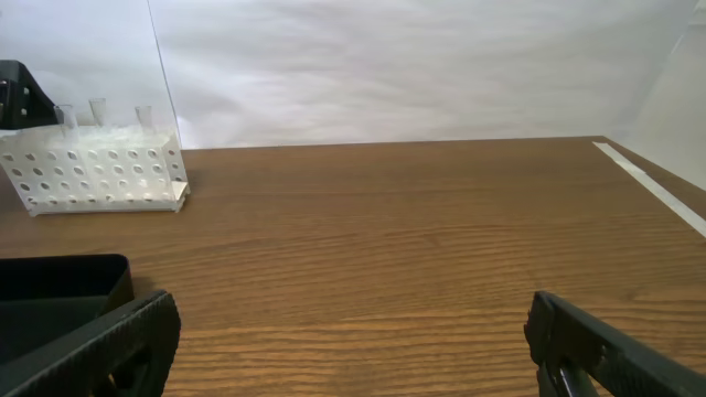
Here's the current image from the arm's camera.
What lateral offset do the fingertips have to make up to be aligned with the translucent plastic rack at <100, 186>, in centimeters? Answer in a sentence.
Measured sideways from the fingers, the position of the translucent plastic rack at <100, 186> is 31.4 centimeters left.
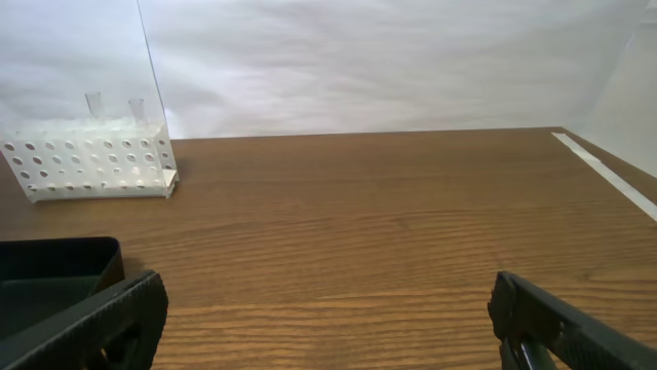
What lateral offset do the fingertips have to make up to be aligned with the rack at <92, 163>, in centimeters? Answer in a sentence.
Measured sideways from the fingers, the position of the rack at <92, 163> is 31.0 centimeters left.
